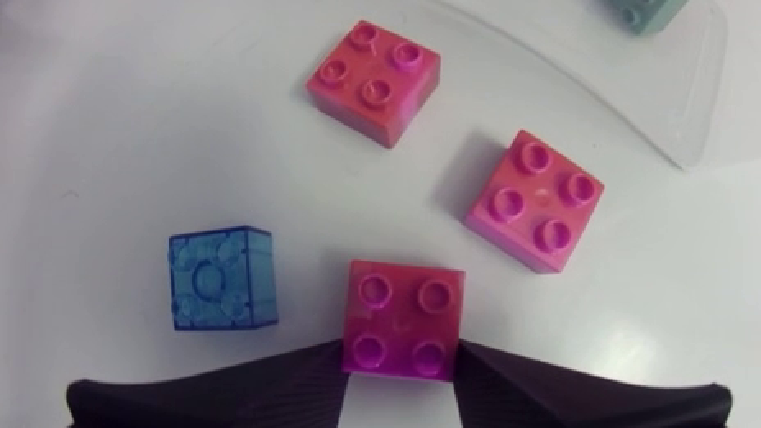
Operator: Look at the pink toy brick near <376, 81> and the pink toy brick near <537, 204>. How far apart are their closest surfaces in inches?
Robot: 1.2
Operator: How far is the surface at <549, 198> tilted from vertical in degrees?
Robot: 86
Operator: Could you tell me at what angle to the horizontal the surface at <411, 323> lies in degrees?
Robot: 3
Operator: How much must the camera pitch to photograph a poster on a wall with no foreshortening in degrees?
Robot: 78
